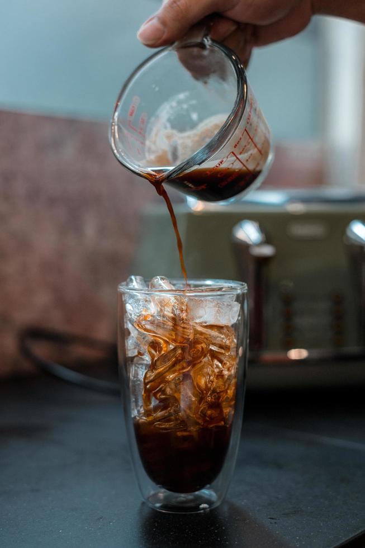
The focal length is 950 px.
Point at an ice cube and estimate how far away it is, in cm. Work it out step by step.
Position in the image: (213, 311)
Edge pixels: (186, 310), (238, 312)
Size in the image = √((238 − 186)² + (312 − 310)²) = 52 px
True size ≈ 3.1 cm
Depth = focal length × true size / size in the image = 950 × 3.1 / 52 = 56.6 cm
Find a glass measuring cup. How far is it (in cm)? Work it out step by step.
Position in the image: (193, 123)
Edge pixels: (138, 67), (255, 187)
Size in the image = √((255 − 138)² + (187 − 67)²) = 168 px
True size ≈ 10.9 cm
Depth = focal length × true size / size in the image = 950 × 10.9 / 168 = 61.6 cm
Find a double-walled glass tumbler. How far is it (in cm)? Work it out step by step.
Position in the image: (183, 387)
Edge pixels: (181, 281), (183, 511)
Size in the image = √((183 − 181)² + (511 − 281)²) = 230 px
True size ≈ 13.6 cm
Depth = focal length × true size / size in the image = 950 × 13.6 / 230 = 56.2 cm
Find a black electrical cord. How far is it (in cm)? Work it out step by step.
Position in the image: (63, 369)
Edge pixels: (18, 336), (118, 383)
Size in the image = √((118 − 18)² + (383 − 336)²) = 110 px
True size ≈ 10.4 cm
Depth = focal length × true size / size in the image = 950 × 10.4 / 110 = 89.8 cm
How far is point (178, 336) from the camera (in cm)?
55.2
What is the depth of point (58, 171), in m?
0.94
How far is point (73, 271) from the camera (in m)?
0.96
